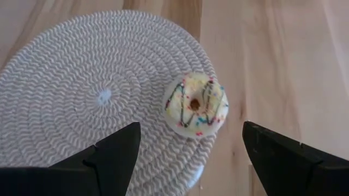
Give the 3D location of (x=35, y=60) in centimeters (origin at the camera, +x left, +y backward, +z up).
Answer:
(13.1, -16.1, 3.5)

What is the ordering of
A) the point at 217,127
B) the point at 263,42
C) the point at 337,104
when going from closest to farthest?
1. the point at 217,127
2. the point at 337,104
3. the point at 263,42

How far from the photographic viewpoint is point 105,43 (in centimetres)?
17.0

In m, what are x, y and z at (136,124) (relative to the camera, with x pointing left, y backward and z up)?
(0.023, -0.101, -0.015)

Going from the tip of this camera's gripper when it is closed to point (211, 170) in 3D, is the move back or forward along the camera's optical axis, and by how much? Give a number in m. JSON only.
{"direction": "forward", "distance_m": 0.020}

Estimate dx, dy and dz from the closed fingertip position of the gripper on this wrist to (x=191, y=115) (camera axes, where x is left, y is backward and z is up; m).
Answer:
(0.001, -0.014, 0.007)

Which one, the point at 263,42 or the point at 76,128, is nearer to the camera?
the point at 76,128

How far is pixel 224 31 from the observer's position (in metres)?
0.182

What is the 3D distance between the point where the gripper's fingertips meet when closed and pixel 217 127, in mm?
21

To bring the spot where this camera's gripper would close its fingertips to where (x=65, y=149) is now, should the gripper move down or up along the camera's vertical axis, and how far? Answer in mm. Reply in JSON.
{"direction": "down", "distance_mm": 19}

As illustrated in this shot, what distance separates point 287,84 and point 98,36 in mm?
181

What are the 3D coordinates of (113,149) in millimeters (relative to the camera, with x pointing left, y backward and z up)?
(26, -70, -20)

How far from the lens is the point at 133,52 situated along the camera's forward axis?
0.542 ft

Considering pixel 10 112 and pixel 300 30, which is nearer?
pixel 10 112

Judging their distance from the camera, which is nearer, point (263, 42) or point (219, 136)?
point (219, 136)

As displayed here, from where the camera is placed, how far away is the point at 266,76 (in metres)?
0.159

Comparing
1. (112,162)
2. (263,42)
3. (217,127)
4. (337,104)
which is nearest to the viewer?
(112,162)

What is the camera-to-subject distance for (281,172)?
0.240 feet

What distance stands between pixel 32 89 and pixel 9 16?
4.46 inches

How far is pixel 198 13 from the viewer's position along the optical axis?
0.192 meters

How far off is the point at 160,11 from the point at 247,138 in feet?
0.528

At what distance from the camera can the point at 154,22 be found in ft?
0.590

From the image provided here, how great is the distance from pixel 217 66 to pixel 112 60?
0.314ft

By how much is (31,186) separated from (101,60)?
14.3cm

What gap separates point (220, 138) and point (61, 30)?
0.183m

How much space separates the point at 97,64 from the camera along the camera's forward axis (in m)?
0.160

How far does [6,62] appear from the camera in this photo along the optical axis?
0.169 metres
